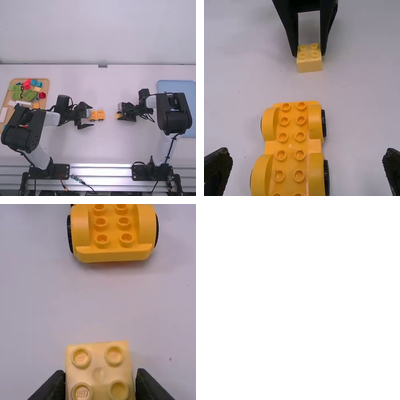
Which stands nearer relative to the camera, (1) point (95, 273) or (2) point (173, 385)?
(2) point (173, 385)

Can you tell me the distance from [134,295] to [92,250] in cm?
4.1

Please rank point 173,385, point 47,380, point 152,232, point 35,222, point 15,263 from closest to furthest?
point 47,380 < point 173,385 < point 152,232 < point 15,263 < point 35,222

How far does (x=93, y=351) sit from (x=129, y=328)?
0.036 meters

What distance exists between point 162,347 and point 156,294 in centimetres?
3.7

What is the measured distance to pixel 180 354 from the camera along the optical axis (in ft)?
0.373

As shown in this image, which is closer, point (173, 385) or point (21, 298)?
point (173, 385)

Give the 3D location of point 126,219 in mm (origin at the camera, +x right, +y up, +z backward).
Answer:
(20, 57, -136)

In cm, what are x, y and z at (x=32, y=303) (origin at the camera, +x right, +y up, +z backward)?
(-4.4, -0.1, -13.2)

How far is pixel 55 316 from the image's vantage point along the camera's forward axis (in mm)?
127

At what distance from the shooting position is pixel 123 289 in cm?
13.6

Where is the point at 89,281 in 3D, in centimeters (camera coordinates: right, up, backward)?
(-0.6, 1.5, -14.0)

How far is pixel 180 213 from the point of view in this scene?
17.3 cm

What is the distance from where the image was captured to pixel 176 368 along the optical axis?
0.110m

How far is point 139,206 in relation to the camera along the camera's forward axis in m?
0.130

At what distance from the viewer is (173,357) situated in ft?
0.370

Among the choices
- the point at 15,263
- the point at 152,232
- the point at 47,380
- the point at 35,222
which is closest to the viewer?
the point at 47,380

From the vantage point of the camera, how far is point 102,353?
9.4 cm

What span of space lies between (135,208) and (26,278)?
9.1cm

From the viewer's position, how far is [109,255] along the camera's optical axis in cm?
12.9

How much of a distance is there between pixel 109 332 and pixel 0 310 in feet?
0.243

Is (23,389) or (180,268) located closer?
(23,389)
